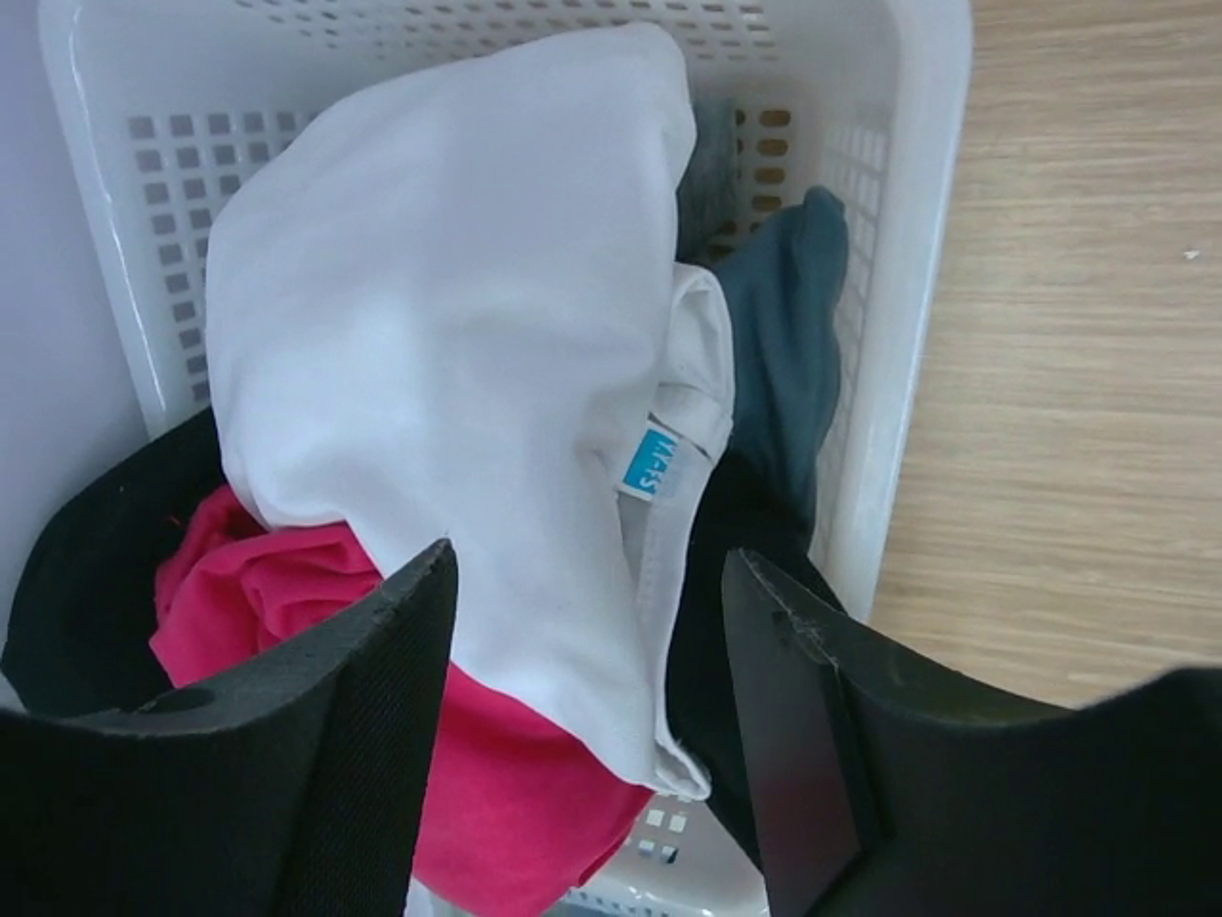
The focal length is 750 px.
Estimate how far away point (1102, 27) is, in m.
0.226
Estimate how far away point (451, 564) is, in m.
0.141
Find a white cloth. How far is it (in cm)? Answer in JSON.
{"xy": [455, 316], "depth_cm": 17.8}
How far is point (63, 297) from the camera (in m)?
0.253
